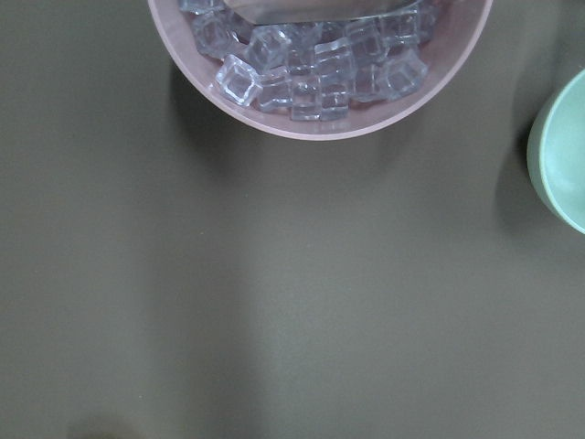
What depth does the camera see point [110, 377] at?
36.9 cm

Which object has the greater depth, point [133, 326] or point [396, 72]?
point [133, 326]

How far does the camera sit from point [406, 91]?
27.1 cm

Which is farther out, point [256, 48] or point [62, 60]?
point [62, 60]

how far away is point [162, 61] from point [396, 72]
18.2 cm

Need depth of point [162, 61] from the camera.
33.3 cm

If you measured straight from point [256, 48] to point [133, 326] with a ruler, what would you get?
24.8 cm

